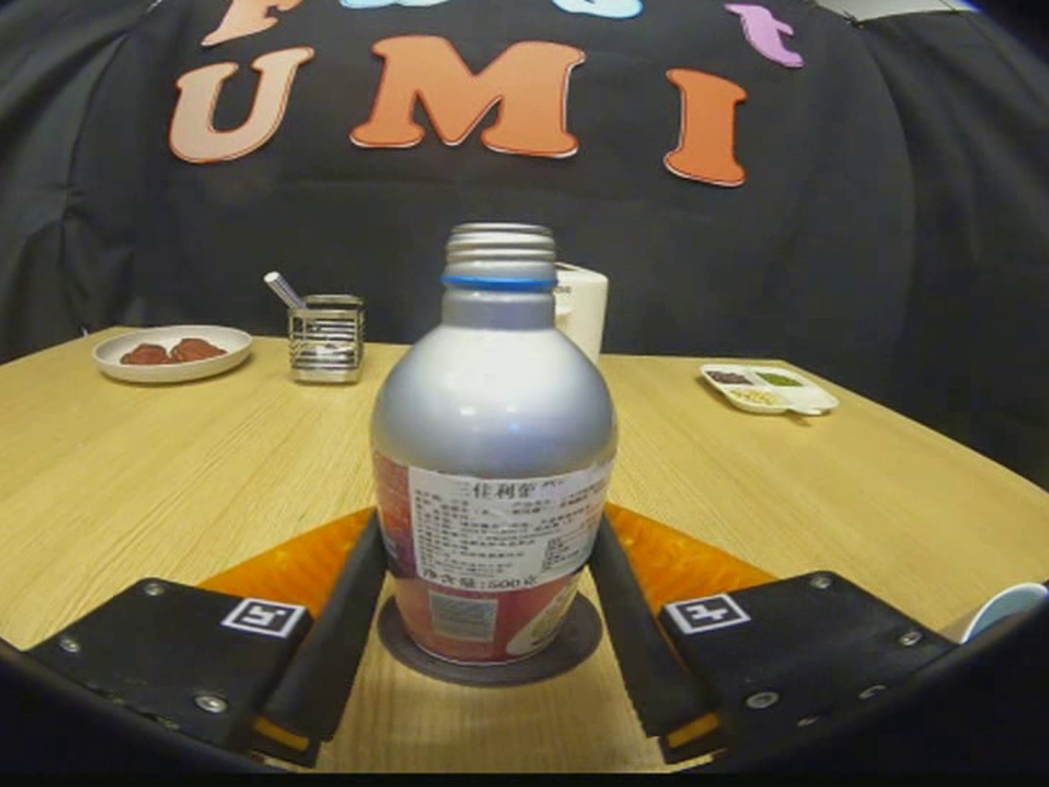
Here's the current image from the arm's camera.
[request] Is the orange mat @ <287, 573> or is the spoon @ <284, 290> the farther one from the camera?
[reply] the spoon
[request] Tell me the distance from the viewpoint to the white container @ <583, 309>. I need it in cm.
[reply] 48.2 cm
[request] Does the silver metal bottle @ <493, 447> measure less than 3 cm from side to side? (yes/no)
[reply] no
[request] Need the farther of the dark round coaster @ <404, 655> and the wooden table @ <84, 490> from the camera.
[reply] the wooden table
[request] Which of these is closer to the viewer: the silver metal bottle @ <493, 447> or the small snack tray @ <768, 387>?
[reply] the silver metal bottle
